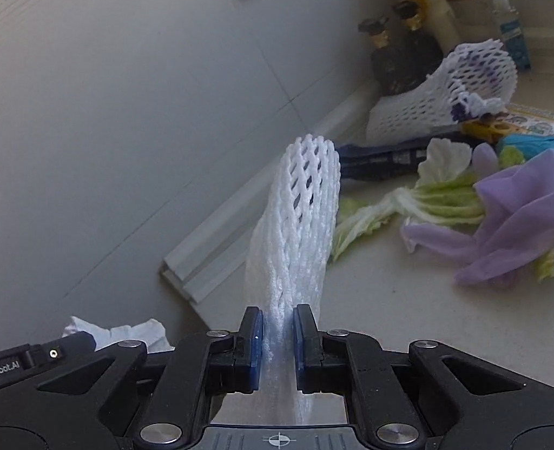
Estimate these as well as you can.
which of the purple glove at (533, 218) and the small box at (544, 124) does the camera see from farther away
The small box, it's more distant.
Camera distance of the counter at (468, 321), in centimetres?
28.0 cm from the camera.
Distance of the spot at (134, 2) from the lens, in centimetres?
It's roughly 36.7 cm from the lens.
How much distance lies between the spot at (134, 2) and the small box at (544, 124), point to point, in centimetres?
approx 44.4 cm
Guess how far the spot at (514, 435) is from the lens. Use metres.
0.051 m from the camera.
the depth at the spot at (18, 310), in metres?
It's roughly 0.383 m from the lens.
